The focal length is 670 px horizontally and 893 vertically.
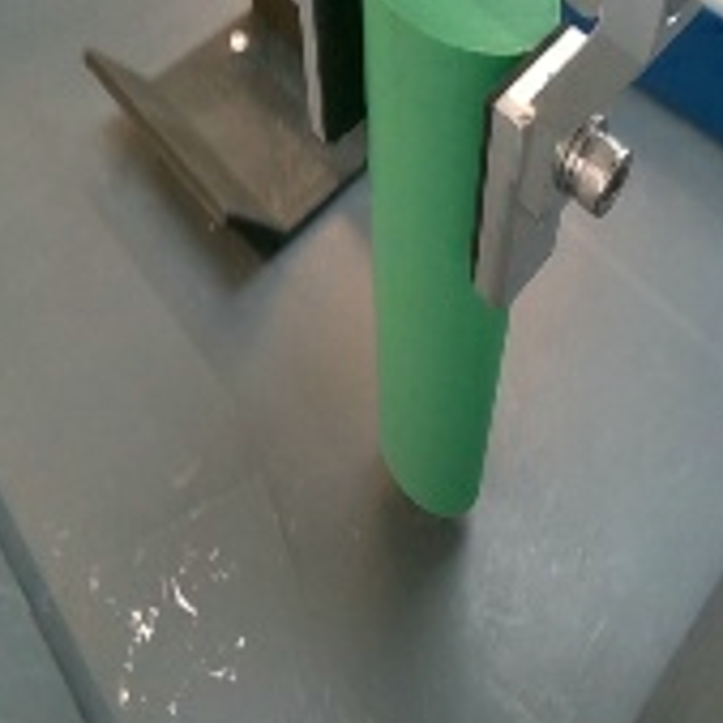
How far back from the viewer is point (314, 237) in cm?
31.8

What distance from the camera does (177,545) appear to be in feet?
0.849

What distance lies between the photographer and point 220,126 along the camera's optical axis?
344 mm

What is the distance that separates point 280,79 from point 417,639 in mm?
231

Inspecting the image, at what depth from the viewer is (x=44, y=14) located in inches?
16.04

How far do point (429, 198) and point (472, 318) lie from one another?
0.033 m

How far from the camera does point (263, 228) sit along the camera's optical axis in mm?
322

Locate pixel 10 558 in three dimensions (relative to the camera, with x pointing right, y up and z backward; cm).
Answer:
(-13.3, -5.6, -26.2)

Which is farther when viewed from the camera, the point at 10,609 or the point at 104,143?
the point at 104,143

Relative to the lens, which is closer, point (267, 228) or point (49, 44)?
point (267, 228)

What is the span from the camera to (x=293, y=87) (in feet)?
1.158

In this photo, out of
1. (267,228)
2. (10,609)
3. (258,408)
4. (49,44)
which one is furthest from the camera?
(49,44)

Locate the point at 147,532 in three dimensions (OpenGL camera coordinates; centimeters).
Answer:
(-8.1, -4.9, -26.2)

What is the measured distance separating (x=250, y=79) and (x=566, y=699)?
0.894 feet

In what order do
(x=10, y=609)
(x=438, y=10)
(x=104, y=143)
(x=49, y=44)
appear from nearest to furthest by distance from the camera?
1. (x=438, y=10)
2. (x=10, y=609)
3. (x=104, y=143)
4. (x=49, y=44)

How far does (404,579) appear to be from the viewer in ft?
0.811

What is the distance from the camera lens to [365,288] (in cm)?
30.4

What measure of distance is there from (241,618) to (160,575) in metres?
0.034

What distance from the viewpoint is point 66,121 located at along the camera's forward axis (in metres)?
0.364

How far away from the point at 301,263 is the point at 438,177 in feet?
0.603

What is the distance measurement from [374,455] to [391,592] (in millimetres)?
42

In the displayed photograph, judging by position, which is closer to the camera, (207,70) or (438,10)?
(438,10)

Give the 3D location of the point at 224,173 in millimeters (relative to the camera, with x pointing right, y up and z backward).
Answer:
(-65, 68, -320)
